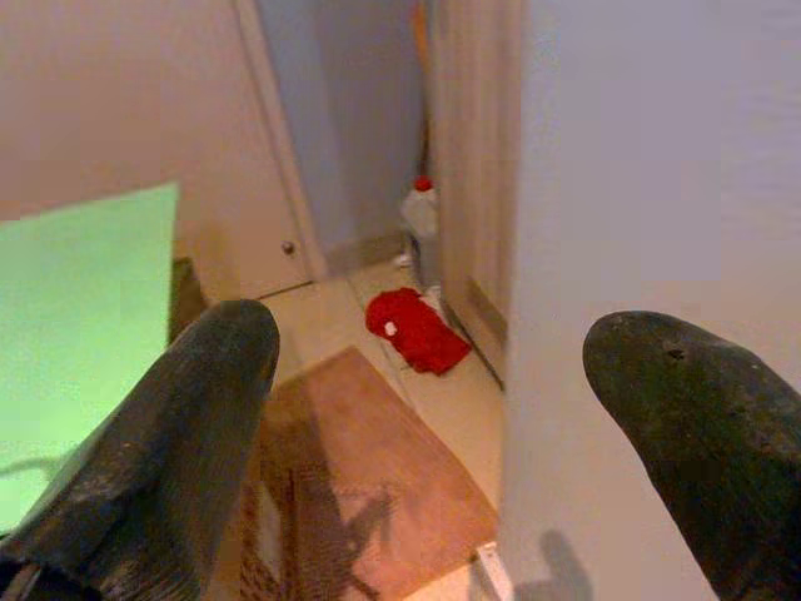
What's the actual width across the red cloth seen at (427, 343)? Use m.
Best guess: 0.117 metres.
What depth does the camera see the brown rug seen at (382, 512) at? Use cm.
The camera is 85.3 centimetres from the brown rug seen at (382, 512).
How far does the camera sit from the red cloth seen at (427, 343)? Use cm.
104.6 centimetres or so.
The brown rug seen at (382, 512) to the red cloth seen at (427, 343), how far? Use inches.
Straight line: 13.4 inches.
